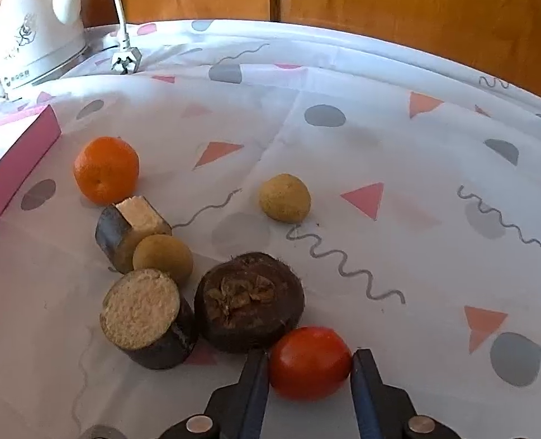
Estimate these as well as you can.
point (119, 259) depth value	14 centimetres
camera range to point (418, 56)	31 centimetres
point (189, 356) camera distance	13 centimetres
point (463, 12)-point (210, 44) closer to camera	Point (463, 12)
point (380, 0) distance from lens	30 centimetres
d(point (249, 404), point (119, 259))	9 centimetres
